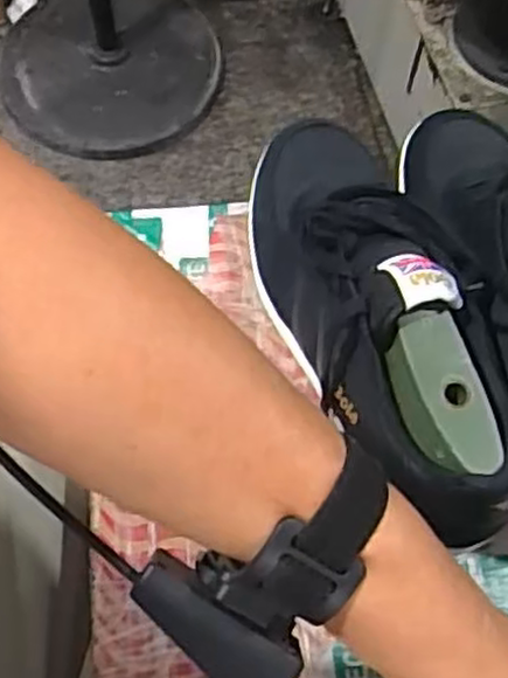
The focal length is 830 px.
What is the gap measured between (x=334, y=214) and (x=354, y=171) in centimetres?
8.0

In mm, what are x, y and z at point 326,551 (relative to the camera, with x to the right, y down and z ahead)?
(25, 73, 286)

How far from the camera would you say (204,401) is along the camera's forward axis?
0.883ft

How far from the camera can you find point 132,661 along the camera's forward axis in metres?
0.444

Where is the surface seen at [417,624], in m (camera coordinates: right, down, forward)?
(0.056, 0.097, 0.287)

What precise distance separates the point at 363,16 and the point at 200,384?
1388 millimetres

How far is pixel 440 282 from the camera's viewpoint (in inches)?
16.23

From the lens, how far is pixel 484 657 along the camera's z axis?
0.295 meters

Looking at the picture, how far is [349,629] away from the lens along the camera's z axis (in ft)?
0.982

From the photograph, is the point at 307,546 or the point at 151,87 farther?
the point at 151,87

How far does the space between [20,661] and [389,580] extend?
0.265 m

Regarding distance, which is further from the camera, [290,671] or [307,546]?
[290,671]

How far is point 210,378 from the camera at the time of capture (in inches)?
10.67

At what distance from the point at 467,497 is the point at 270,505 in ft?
0.479

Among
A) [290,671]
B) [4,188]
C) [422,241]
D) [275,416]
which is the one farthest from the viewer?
[422,241]

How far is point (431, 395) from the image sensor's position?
0.405 m

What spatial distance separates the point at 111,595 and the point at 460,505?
0.644 ft

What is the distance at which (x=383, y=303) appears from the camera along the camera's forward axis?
41.8cm

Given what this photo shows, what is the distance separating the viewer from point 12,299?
250mm

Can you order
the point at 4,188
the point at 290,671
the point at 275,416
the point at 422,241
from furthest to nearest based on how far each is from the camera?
the point at 422,241 → the point at 290,671 → the point at 275,416 → the point at 4,188

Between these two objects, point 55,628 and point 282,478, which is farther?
point 55,628

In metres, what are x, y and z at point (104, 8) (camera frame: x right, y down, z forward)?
(-0.283, -0.625, 1.541)

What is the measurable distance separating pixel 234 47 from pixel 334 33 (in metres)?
0.185
